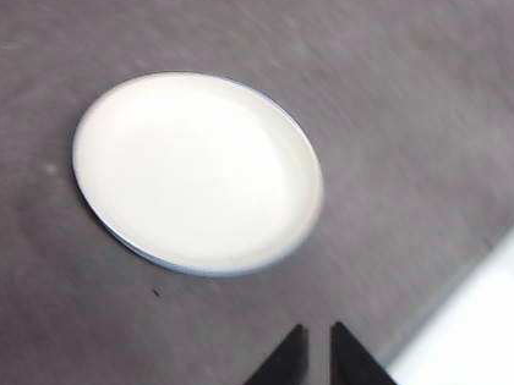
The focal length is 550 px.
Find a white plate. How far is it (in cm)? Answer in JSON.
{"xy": [195, 169], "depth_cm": 49.3}
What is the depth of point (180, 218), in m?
0.466
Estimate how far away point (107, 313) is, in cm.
41.3
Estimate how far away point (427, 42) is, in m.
0.683
